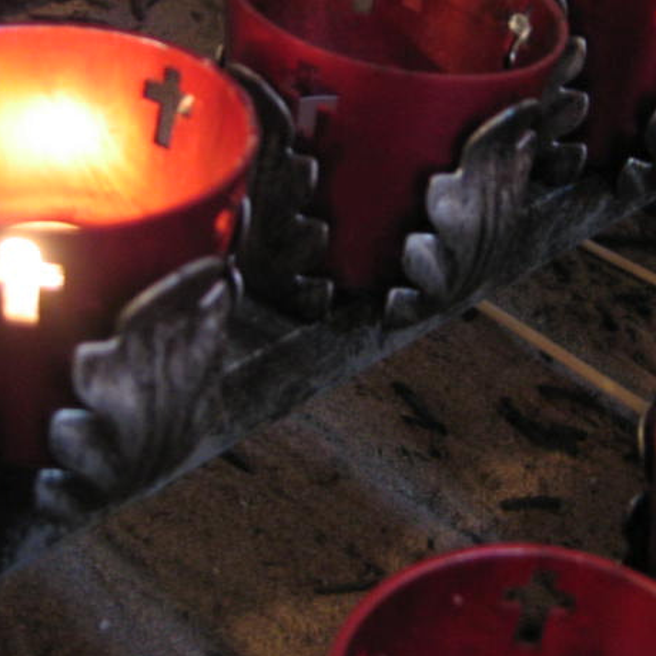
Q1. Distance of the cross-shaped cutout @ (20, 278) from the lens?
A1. 13.4 inches.

